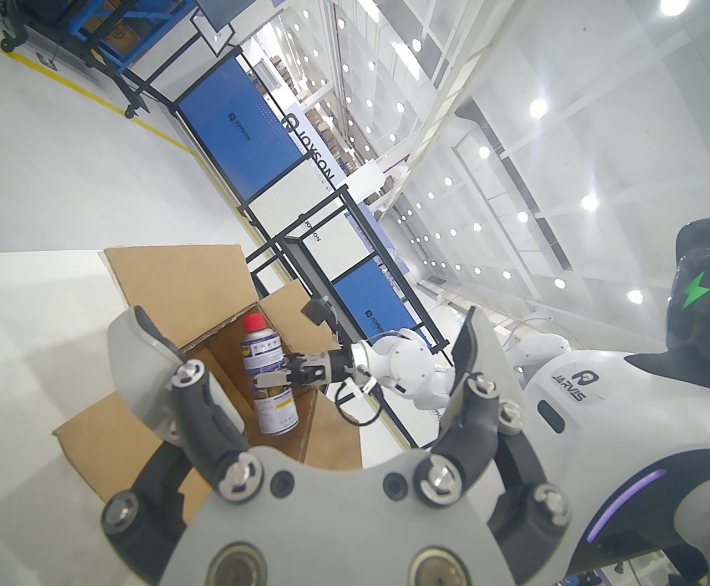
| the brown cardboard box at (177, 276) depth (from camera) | 31.5 cm |
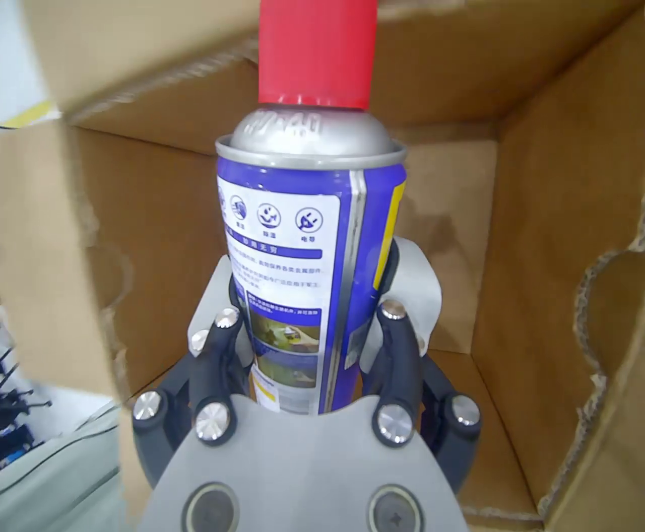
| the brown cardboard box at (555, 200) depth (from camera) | 11.1 cm |
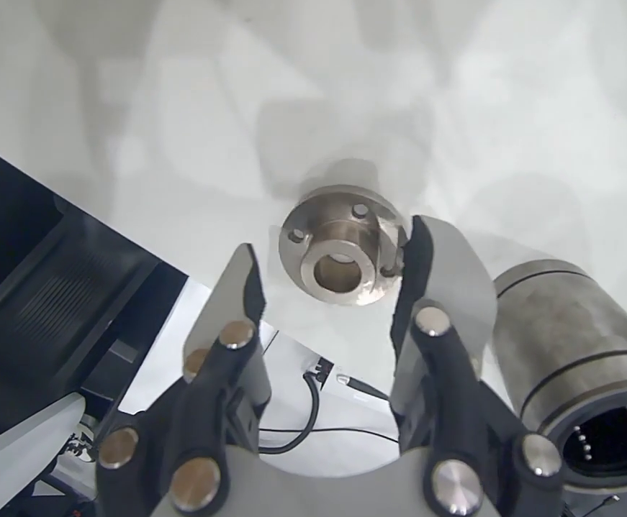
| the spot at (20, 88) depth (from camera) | 15.0 cm |
